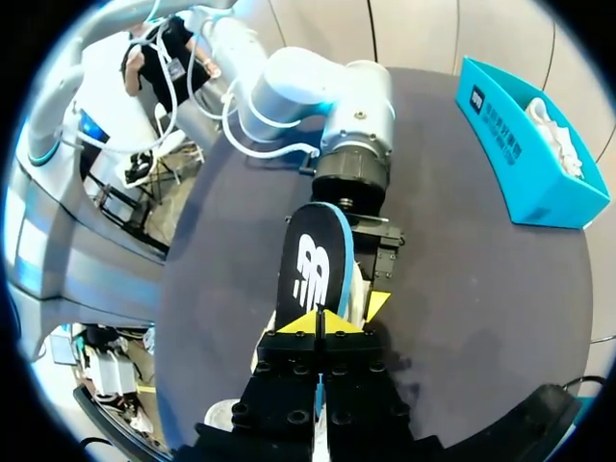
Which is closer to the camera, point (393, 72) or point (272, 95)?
point (272, 95)

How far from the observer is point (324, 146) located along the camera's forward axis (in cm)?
24.2

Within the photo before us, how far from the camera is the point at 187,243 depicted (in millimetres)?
333

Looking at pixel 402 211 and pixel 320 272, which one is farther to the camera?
pixel 402 211

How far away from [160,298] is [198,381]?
18.4 cm

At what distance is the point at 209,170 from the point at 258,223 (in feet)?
0.75

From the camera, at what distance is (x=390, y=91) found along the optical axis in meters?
0.24

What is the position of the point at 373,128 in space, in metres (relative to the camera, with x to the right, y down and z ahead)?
(0.062, -0.127, 0.208)

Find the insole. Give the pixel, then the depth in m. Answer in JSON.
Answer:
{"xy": [310, 269], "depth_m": 0.129}

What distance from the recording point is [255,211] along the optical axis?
0.33 m

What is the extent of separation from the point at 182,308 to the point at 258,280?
0.17m

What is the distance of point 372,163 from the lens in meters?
0.16

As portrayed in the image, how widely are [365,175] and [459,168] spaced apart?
0.25m

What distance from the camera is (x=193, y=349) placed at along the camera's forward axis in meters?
0.25

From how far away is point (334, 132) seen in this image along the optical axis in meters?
0.22

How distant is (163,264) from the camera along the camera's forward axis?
618mm

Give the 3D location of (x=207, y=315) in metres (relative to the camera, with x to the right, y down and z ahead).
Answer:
(-0.182, 0.125, 0.269)

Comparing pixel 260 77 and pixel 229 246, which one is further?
pixel 229 246
